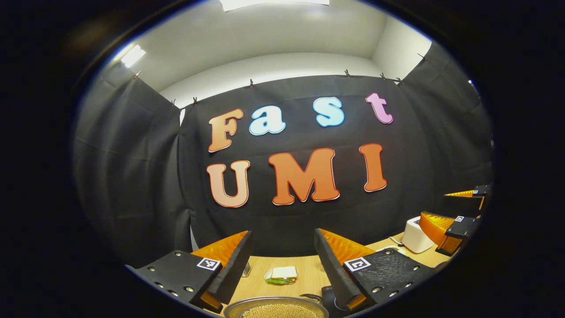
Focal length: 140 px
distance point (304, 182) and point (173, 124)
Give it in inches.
40.8
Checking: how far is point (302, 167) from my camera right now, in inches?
28.4
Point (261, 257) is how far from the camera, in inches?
23.4
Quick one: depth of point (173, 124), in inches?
31.5
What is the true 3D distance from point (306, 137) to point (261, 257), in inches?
31.4
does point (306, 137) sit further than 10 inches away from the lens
Yes
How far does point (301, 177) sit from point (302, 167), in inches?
2.4
